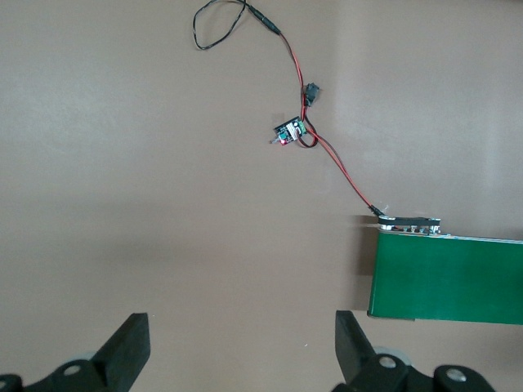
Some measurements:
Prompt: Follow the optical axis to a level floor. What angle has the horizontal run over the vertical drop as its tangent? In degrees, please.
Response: 7

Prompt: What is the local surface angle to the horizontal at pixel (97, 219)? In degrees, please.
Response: 0

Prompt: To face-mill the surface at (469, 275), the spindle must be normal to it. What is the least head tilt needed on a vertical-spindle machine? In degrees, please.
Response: 2

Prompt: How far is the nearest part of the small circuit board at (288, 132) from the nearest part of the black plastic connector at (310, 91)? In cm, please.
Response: 2.6

